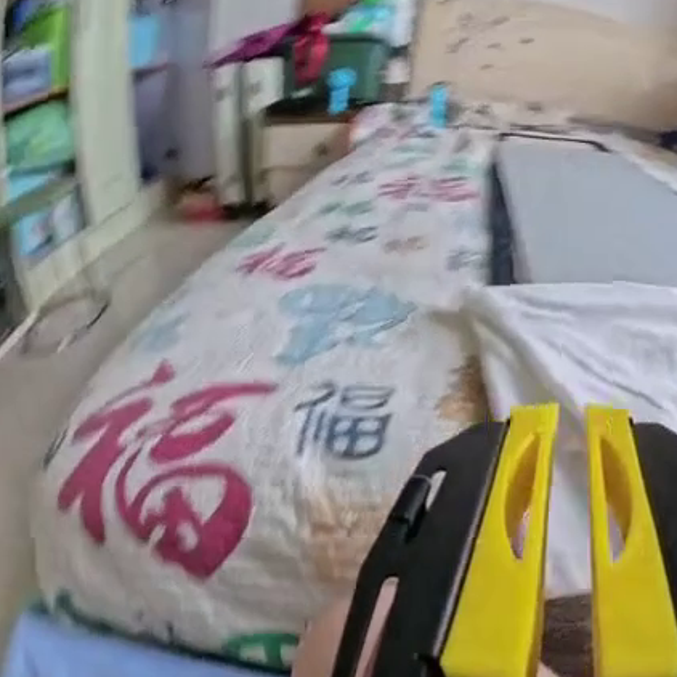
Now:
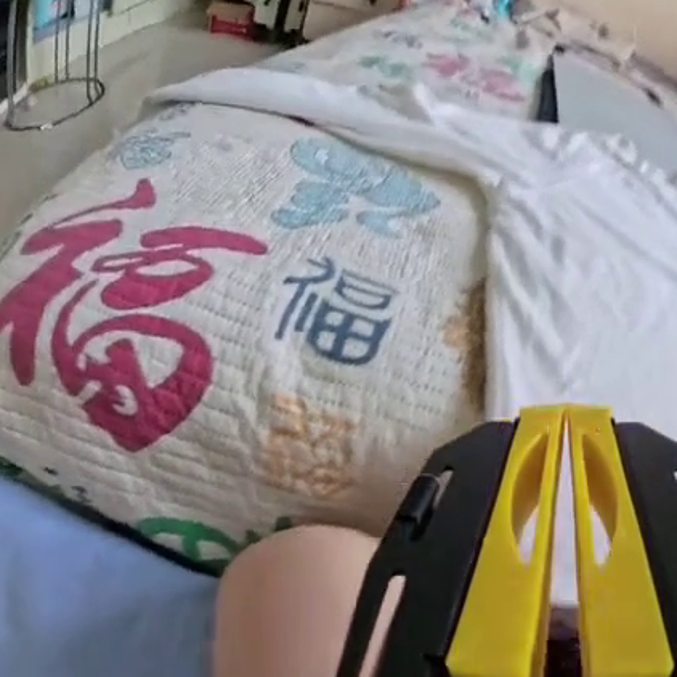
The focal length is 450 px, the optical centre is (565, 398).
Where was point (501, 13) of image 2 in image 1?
[438, 125]
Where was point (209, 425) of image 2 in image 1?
[260, 540]
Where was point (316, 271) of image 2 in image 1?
[321, 393]
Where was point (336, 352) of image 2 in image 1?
[350, 451]
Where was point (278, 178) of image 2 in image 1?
[274, 329]
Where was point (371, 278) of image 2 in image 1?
[369, 384]
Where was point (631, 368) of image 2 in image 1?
[627, 386]
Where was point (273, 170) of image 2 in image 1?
[268, 323]
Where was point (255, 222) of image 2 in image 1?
[262, 368]
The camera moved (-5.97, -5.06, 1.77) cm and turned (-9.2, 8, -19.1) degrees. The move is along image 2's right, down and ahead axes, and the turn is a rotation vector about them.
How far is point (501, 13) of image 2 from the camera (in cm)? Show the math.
In image 1: (438, 125)
Lens distortion: too large to triangulate
Depth by eye ≈ 163.2 cm
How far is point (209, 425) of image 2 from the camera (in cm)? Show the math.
In image 1: (260, 540)
Lens distortion: too large to triangulate
Depth by eye ≈ 29.3 cm
